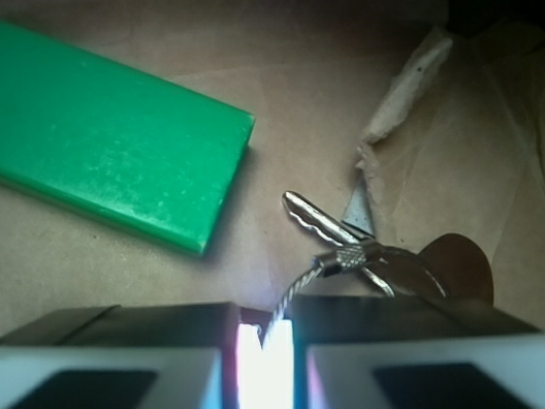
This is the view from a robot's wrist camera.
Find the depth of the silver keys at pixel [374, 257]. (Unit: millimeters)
79mm
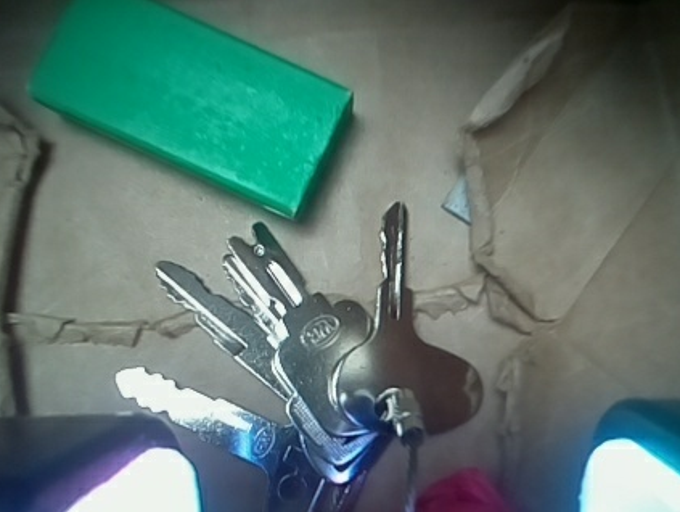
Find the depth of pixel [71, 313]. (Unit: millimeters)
114mm
